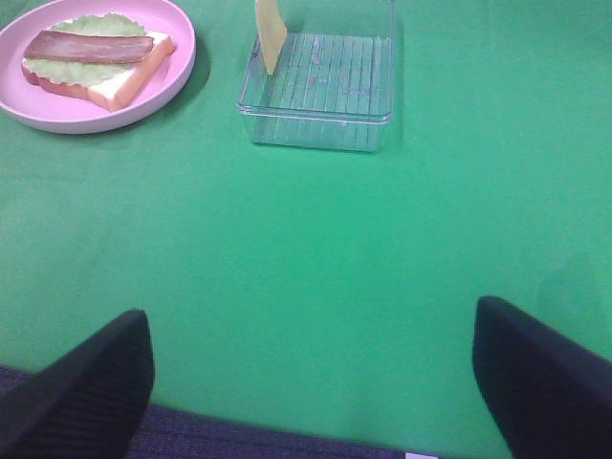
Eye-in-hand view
Check whether the distance from the camera to the cheese @ (270, 32) is below 0.9 m. (yes/no)
Yes.

Could you estimate how far the plate @ (183, 57) is from the camera? [metres]
0.497 m.

Tell me the distance between the camera and pixel (454, 235). [metres]
0.387 m.

